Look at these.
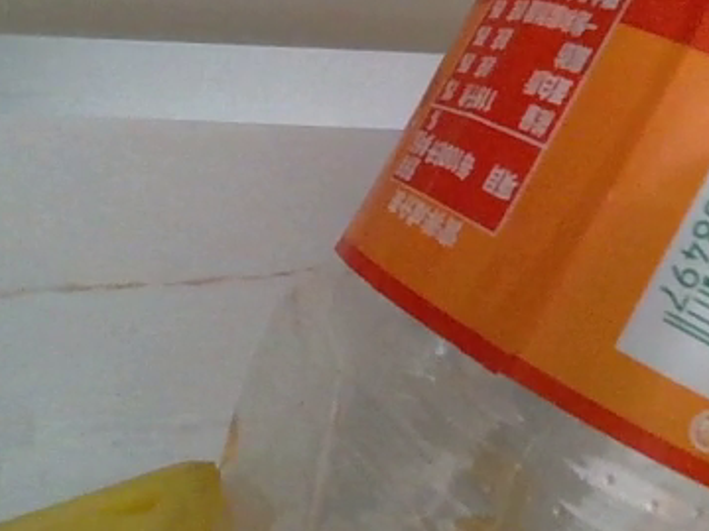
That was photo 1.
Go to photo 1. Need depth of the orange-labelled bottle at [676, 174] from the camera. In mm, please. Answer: Approx. 64mm.
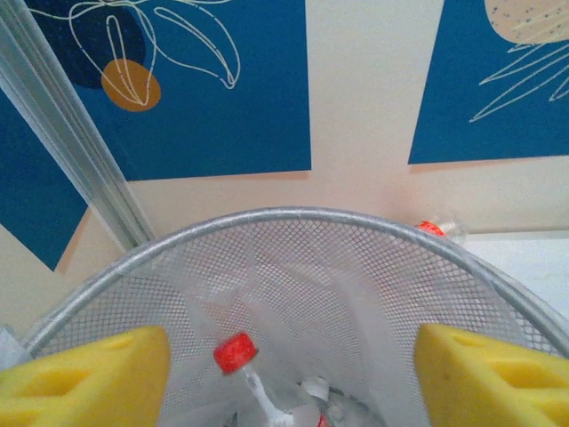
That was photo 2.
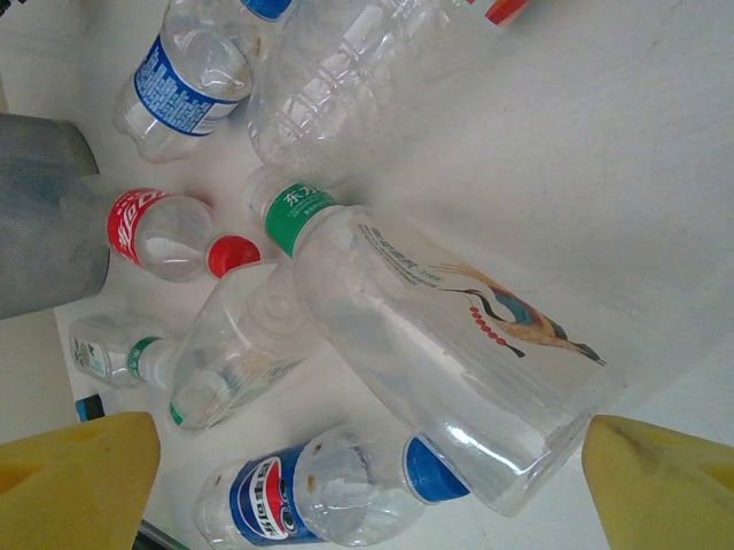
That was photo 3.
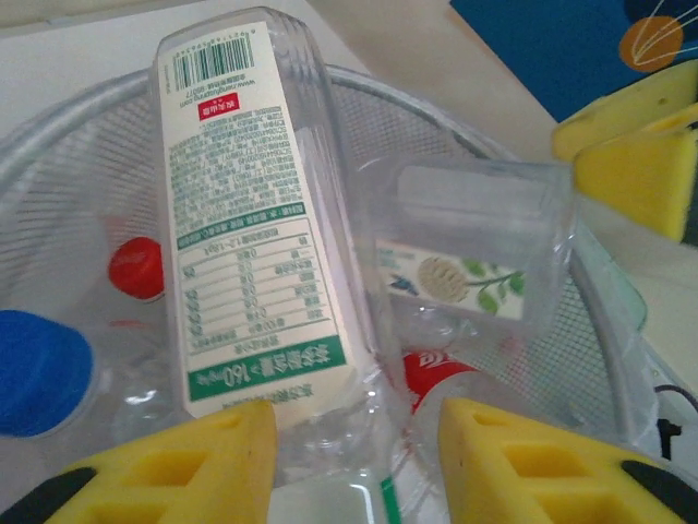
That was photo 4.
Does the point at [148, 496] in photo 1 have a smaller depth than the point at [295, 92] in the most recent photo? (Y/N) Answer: Y.
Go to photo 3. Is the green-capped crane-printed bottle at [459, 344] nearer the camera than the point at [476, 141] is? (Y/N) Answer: Y.
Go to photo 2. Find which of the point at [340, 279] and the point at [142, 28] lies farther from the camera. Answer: The point at [142, 28].
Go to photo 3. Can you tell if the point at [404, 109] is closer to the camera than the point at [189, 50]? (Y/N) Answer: Y.
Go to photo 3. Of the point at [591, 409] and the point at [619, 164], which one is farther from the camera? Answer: The point at [619, 164].
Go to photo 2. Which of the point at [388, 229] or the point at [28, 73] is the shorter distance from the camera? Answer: The point at [388, 229].
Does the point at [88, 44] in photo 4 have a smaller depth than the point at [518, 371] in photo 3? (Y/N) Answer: N.
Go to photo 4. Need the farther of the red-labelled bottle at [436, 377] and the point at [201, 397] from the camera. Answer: The red-labelled bottle at [436, 377].
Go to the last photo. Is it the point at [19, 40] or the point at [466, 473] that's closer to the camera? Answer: The point at [466, 473].
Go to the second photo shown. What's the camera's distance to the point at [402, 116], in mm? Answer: Approx. 395mm.
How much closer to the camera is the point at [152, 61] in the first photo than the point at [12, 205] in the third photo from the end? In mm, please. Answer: 191mm.
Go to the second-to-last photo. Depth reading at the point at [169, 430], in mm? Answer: Approx. 472mm.
